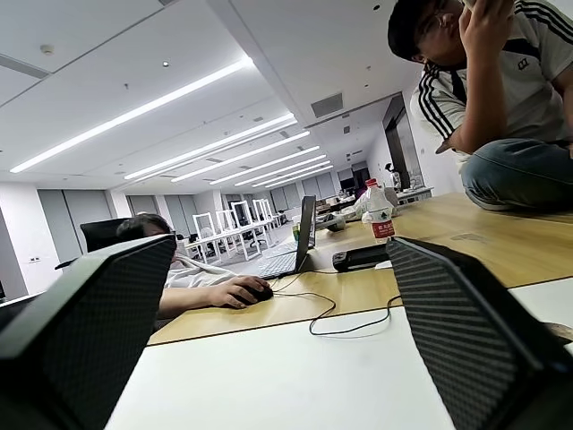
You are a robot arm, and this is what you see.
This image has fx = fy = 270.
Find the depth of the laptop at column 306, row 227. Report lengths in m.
0.881 m
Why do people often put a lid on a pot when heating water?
The lid keeps heat in, so the water boils sooner.
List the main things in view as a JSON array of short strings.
["two people", "laptop", "computer mouse", "plastic bottle", "black cable", "wooden tabletop", "white table frames", "ceiling lights", "black gripper fingers"]
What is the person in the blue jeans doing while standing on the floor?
They're sitting on the table, not standing.
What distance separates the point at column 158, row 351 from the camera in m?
0.524 m
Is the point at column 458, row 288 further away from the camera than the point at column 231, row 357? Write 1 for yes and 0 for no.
0
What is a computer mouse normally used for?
It is used to move the pointer and click on things on a computer screen.
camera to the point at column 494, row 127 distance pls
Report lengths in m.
0.767 m
